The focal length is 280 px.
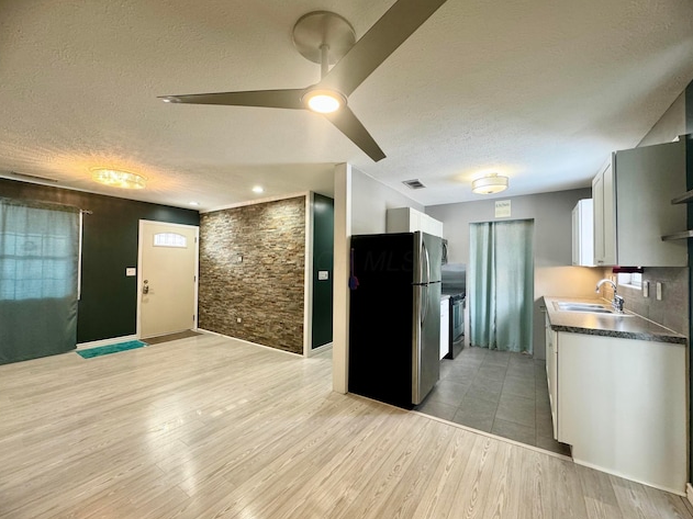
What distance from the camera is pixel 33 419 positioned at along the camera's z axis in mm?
2452

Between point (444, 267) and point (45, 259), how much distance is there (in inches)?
240

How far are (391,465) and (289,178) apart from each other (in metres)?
3.18

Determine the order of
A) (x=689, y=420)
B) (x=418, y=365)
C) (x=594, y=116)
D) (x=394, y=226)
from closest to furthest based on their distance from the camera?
(x=689, y=420)
(x=594, y=116)
(x=418, y=365)
(x=394, y=226)

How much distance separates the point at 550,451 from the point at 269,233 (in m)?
4.30

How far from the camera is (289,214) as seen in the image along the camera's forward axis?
4.49m

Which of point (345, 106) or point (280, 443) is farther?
point (280, 443)

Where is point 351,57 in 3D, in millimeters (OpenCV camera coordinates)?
(21, -746, 1038)

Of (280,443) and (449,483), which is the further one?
(280,443)

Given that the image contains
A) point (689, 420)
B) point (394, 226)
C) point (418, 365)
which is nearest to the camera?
point (689, 420)

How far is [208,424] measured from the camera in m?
2.42

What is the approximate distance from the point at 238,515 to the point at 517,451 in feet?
6.39

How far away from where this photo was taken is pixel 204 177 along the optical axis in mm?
3572

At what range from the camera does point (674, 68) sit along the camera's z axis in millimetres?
1508

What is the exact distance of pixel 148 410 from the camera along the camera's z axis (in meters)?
2.61

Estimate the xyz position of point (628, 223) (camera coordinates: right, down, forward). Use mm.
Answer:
(1894, -243, 1871)

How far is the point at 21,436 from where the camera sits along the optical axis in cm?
222

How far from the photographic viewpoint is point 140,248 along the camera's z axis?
503 cm

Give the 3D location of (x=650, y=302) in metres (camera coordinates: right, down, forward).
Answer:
(2.37, 0.33, 2.17)

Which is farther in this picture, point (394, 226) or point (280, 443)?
point (394, 226)

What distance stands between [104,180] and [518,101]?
4.02 metres

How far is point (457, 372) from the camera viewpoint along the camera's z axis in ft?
11.8

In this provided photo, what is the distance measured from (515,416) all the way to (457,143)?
8.31 feet
